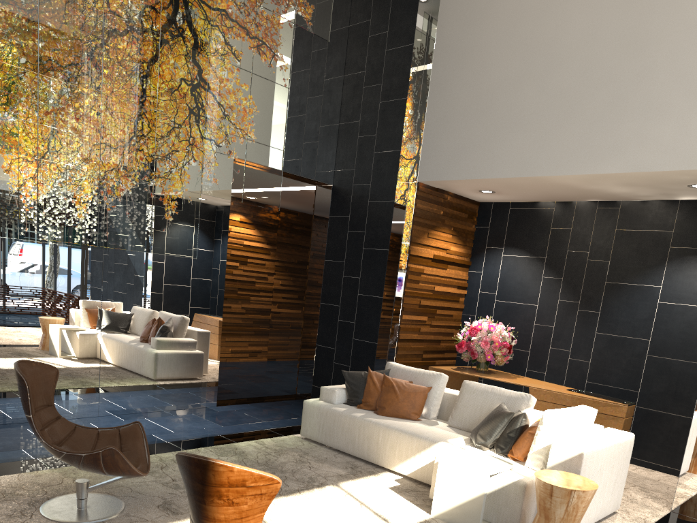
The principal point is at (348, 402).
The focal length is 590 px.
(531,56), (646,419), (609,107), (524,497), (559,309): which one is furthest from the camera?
(559,309)

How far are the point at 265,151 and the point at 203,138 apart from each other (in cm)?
69

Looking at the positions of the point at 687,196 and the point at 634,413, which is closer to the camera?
the point at 687,196

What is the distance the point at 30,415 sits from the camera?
11.2ft

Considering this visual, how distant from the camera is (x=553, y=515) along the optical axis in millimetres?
3699

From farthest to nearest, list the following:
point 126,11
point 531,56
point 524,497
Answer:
point 531,56
point 126,11
point 524,497

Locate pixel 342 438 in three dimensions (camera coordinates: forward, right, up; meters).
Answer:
(5.53, -0.05, -0.34)

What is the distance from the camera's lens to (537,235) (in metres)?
7.03

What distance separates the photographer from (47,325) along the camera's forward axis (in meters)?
5.40

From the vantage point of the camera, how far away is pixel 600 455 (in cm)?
417

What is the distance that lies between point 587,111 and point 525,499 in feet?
11.9

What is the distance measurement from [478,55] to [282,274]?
5.69 meters

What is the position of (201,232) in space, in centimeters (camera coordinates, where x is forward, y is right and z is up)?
(632, -159, 183)

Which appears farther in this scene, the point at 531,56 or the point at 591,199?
the point at 591,199

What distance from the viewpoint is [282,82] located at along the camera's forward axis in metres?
5.57

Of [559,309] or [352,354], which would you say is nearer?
[559,309]

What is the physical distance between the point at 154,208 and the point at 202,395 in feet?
7.90

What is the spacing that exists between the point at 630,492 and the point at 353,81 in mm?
5656

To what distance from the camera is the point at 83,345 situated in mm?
5677

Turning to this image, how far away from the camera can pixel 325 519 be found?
4.00 m

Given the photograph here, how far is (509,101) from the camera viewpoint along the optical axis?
579cm

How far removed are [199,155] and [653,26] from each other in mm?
3967

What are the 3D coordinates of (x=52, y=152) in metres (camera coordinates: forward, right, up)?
(4.30, -2.17, 1.83)
